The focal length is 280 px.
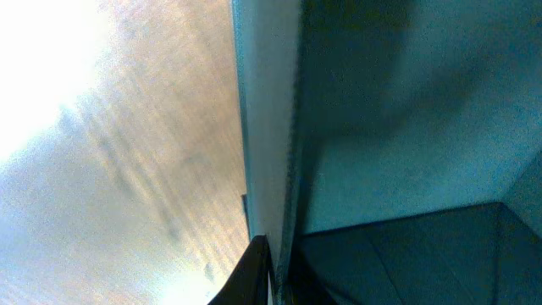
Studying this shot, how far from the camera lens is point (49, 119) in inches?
9.15

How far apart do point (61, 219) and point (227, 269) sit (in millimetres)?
215

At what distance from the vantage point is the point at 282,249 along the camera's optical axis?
0.07 meters

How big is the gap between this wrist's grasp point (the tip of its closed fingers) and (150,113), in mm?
221

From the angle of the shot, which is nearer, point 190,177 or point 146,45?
point 146,45

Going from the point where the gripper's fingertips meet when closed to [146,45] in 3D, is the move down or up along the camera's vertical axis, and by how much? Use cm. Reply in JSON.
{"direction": "up", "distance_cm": 13.0}

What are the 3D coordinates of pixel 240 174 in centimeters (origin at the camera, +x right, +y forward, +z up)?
(-4.1, 34.0, -2.6)

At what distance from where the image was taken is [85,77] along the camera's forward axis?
0.765 feet

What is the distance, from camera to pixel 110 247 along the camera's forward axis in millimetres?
301

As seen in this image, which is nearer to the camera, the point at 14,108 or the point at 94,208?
the point at 14,108

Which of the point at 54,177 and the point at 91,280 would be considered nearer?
the point at 54,177

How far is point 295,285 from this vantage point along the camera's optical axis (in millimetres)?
61

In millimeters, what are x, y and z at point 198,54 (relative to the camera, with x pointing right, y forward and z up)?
(-72, 267, 96)

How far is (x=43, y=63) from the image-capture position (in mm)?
217

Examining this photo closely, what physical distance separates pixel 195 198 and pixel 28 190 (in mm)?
153

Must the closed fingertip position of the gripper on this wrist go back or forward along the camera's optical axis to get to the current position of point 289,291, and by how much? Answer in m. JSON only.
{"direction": "back", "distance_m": 0.034}

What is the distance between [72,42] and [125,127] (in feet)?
0.26

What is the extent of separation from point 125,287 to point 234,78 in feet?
0.92

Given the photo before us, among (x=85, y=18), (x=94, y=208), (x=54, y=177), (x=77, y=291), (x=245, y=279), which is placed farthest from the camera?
(x=77, y=291)

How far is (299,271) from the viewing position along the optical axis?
2.66 inches

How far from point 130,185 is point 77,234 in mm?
72

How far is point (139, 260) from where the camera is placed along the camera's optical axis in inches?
12.71

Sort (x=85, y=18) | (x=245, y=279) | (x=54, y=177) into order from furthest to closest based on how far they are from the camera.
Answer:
(x=54, y=177)
(x=85, y=18)
(x=245, y=279)

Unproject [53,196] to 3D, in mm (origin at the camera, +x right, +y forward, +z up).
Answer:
(-207, 256, -40)

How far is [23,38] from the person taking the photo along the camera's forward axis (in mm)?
207

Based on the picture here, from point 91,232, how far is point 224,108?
0.629 feet

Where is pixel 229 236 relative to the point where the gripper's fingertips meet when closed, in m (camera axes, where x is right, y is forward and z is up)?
(-0.058, 0.275, -0.079)
